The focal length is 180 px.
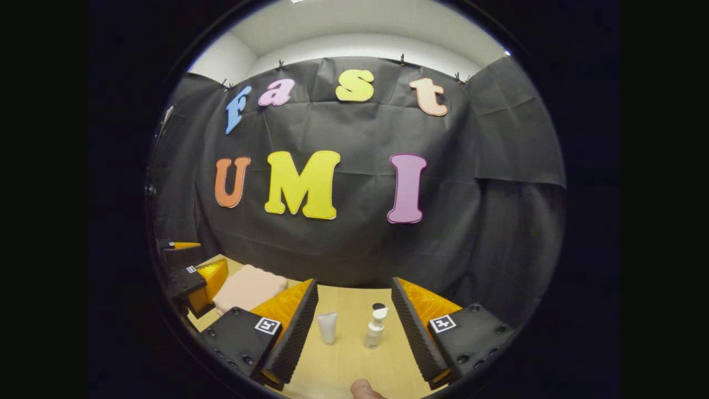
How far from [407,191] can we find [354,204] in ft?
0.761

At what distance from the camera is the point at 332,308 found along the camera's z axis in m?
0.667

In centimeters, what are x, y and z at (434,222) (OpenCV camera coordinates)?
(38.8, 3.2, 78.8)

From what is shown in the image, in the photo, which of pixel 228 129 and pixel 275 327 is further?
pixel 228 129

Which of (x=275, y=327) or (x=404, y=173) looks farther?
(x=404, y=173)

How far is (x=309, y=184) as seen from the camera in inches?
29.44

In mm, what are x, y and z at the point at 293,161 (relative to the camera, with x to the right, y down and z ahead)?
(-255, -274, 743)

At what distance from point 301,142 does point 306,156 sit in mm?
81

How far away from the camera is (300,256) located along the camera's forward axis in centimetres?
81.6

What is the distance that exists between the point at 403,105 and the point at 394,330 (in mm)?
1086

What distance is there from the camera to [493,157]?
2.217 ft

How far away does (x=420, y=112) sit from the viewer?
2.259ft

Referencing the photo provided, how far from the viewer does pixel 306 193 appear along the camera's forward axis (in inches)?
29.91

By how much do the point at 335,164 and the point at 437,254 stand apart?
680mm

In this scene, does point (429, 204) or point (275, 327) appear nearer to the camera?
point (275, 327)

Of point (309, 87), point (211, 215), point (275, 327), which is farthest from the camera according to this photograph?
point (211, 215)

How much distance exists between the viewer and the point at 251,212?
81.0 cm

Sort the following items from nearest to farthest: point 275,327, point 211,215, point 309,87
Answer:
point 275,327
point 309,87
point 211,215

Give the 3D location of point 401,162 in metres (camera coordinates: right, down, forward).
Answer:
(0.214, -0.260, 0.721)

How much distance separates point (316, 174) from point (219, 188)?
0.604 meters

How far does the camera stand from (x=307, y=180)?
746 millimetres

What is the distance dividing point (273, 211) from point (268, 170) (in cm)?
22.4

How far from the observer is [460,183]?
770 mm
